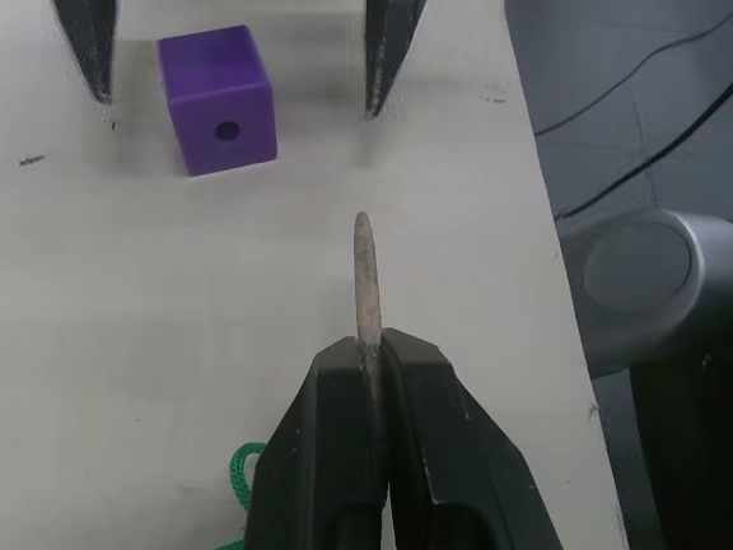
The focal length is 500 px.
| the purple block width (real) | 1.1 inches |
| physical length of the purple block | 1.5 inches |
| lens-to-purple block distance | 5.3 inches |
